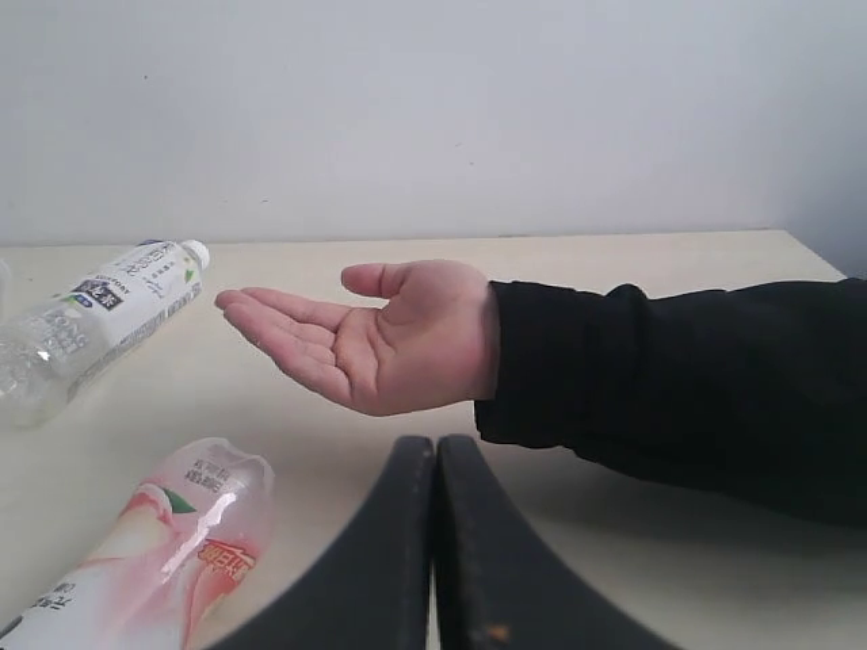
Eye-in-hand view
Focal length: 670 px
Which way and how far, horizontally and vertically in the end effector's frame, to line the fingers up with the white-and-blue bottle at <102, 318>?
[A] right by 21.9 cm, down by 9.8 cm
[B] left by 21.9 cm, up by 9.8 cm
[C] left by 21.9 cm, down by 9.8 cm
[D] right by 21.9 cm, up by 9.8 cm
C

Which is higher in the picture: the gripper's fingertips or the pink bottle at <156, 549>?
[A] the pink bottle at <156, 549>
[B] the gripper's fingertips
B

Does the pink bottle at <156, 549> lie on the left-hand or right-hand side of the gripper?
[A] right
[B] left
B

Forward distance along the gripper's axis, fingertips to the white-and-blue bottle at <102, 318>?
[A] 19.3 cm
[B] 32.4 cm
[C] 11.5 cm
B

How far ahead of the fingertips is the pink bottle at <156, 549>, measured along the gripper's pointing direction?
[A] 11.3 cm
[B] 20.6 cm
A

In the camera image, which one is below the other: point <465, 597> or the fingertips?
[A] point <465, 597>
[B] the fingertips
A

